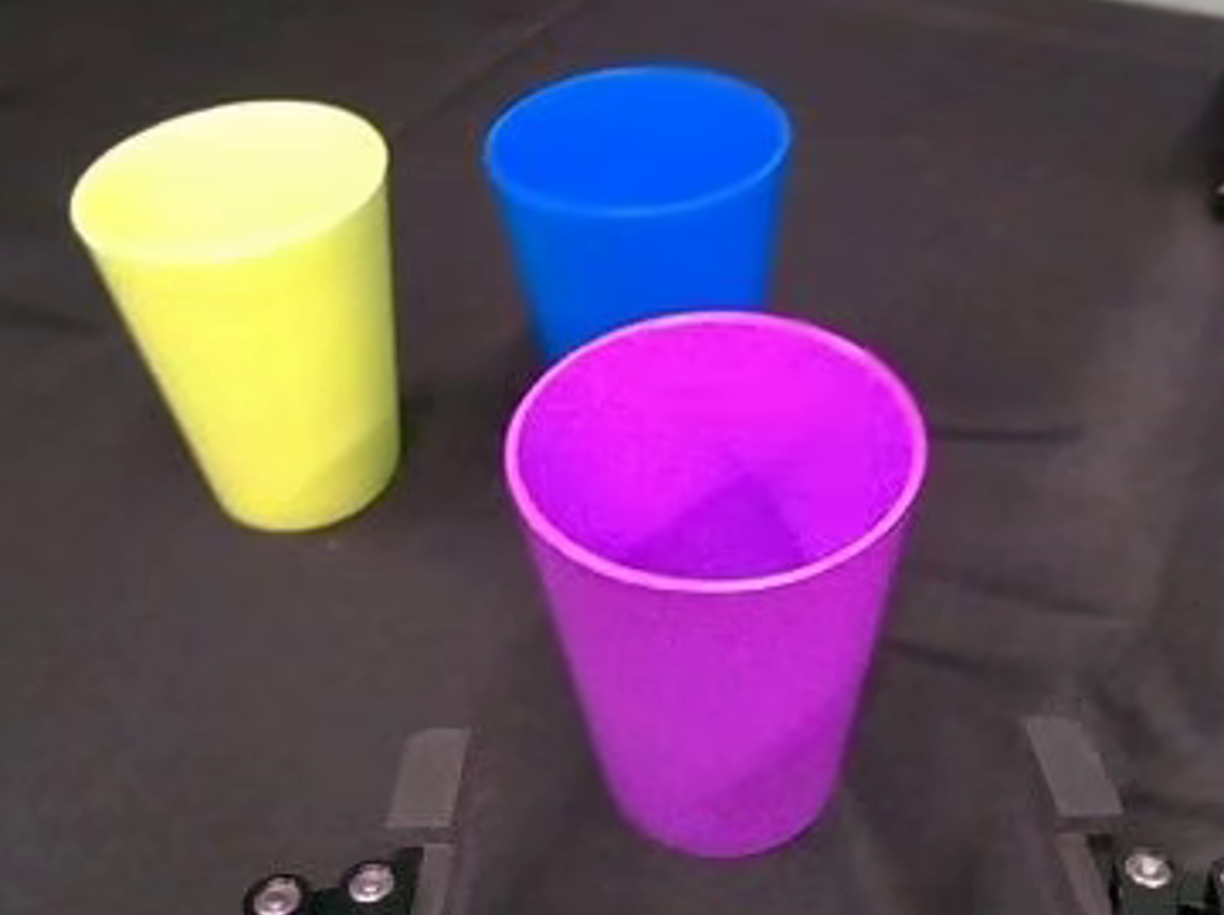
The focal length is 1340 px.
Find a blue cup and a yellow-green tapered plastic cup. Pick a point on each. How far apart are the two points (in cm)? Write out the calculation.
Blue cup: at (635, 181), depth ≈ 32.3 cm
Yellow-green tapered plastic cup: at (276, 252), depth ≈ 25.1 cm
Gap across the image ≈ 7.0 cm
Depth gap = 32.3 − 25.1 = 7.2 cm
Distance = √(gap across the image² + depth gap²) = √(7.0² + 7.2²) = 10.0 cm
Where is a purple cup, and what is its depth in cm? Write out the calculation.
Location: (710, 469)
Edges: (617, 797), (757, 312)
Size in pixels = √((757 − 617)² + (797 − 312)²) = 505 px
Actual size ≈ 9.1 cm
Depth = focal length × actual size / size in pixels = 1340 × 9.1 / 505 = 24.1 cm
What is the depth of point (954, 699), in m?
0.266
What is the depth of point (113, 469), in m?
0.329
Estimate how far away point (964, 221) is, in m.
0.403
